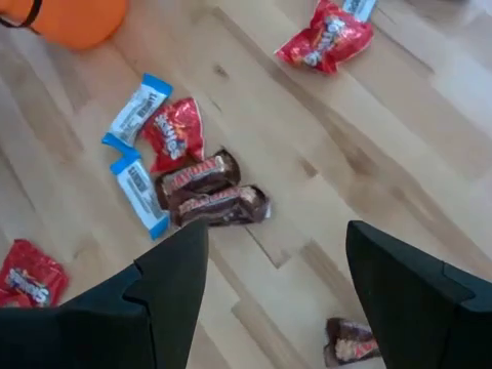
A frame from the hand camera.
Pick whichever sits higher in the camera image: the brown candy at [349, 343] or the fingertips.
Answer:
The fingertips.
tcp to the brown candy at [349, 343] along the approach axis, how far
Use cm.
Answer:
10.6 centimeters.
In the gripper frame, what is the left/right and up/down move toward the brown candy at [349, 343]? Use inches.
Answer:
Right 2.5 inches / down 6.1 inches.
